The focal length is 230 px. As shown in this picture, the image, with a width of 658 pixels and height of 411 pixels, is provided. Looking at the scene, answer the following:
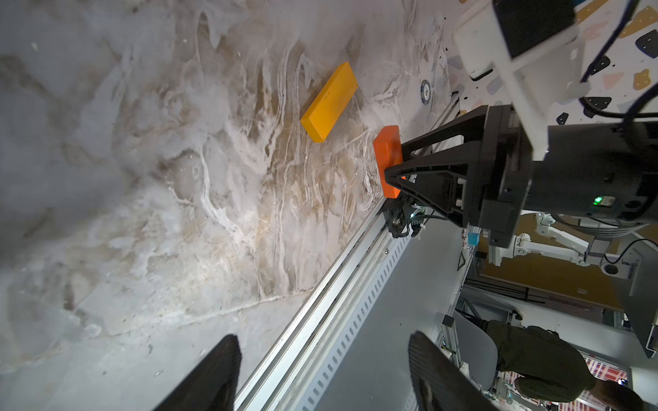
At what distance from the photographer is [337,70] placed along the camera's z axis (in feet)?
0.855

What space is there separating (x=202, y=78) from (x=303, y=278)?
20.2 centimetres

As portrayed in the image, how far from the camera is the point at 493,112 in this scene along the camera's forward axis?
0.582 feet

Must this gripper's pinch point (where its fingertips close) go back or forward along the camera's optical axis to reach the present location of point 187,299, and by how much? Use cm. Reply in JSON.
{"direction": "forward", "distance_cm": 8.6}

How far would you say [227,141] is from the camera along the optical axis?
190 millimetres

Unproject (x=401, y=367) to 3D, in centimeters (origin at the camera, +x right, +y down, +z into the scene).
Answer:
(16.4, 31.0, 49.4)

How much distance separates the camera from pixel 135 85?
0.147 meters

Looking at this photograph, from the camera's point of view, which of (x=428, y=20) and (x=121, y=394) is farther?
(x=428, y=20)

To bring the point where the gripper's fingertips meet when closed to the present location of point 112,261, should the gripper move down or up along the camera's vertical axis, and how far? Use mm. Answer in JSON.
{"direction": "up", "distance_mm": 22}

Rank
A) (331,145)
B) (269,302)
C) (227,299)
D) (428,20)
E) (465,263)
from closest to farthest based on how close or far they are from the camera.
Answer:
(227,299) < (269,302) < (331,145) < (428,20) < (465,263)

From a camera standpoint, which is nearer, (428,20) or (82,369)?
(82,369)

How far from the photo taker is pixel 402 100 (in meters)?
0.388

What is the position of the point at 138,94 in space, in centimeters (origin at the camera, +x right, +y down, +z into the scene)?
(-12.0, -7.2, 14.8)

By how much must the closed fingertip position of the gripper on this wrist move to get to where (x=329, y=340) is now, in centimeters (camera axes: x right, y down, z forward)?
(0.6, 10.9, 21.4)

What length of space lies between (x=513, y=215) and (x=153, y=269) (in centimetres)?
24.7

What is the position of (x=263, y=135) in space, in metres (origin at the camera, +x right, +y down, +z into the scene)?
(-0.057, -0.067, 0.213)

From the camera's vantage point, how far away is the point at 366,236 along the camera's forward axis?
13.83 inches

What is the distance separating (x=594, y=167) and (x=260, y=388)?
1.045ft

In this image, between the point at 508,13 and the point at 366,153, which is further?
the point at 366,153

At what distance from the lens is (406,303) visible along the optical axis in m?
0.482

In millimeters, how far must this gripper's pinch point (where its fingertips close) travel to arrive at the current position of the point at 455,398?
49

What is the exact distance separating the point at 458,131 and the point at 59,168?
0.894 feet

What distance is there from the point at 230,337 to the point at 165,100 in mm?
154

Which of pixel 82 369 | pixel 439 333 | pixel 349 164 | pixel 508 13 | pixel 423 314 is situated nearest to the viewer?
pixel 508 13

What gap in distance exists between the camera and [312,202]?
0.265 meters

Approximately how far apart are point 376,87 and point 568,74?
0.769ft

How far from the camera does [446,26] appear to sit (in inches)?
19.26
